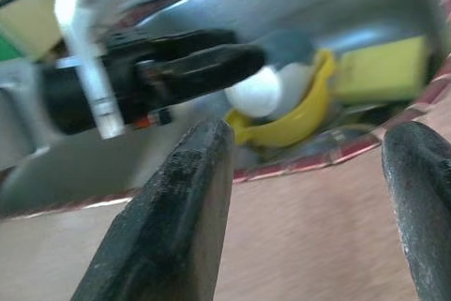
the sponge at (383, 72) breadth (cm): 9.5
real distance the yellow bowl at (296, 126) to the sponge at (383, 72) (cm): 10.8
the sponge at (383, 72) depth value (cm): 39.3
